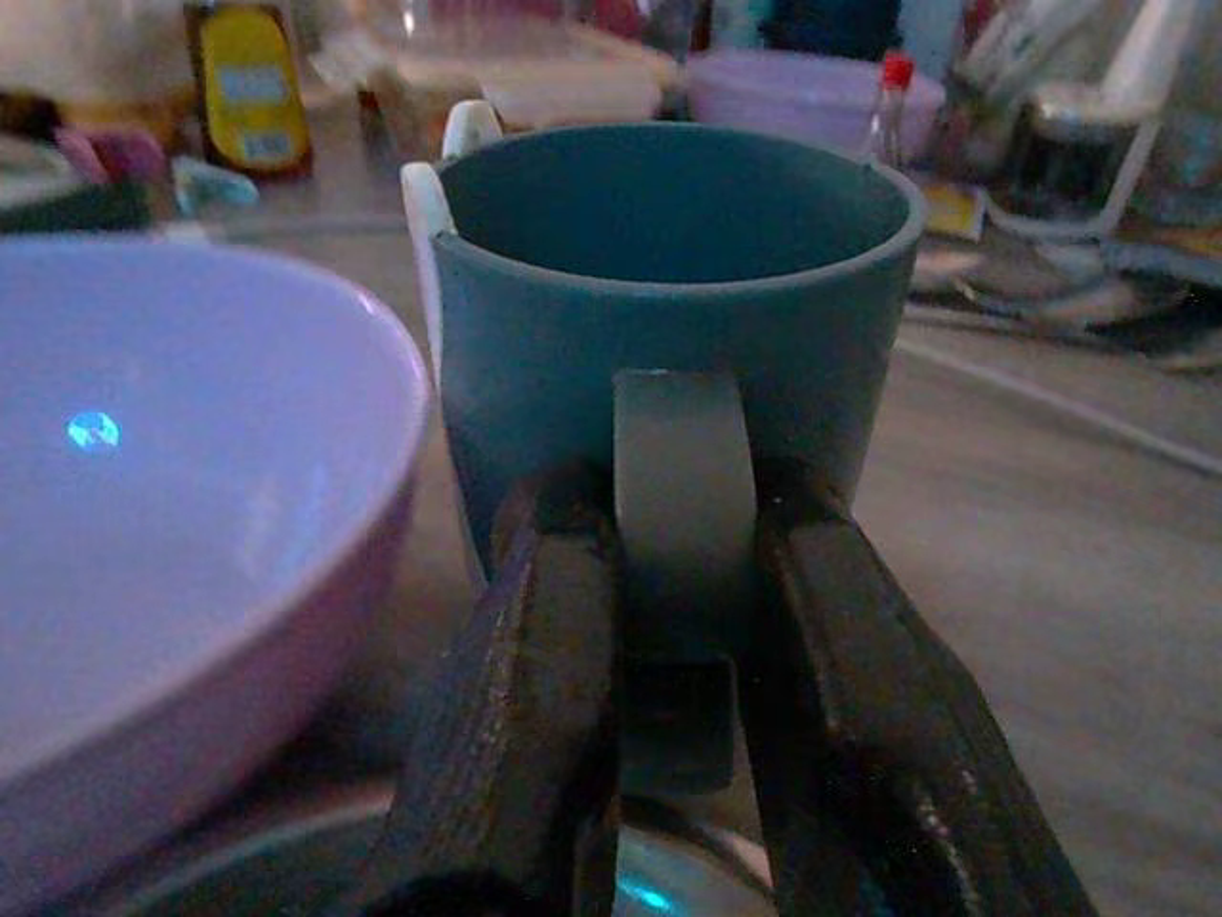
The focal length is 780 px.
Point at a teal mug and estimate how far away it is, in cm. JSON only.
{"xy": [617, 291], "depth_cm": 8.5}
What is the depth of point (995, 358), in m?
0.291
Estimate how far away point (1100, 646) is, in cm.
17.3
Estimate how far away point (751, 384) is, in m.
0.096
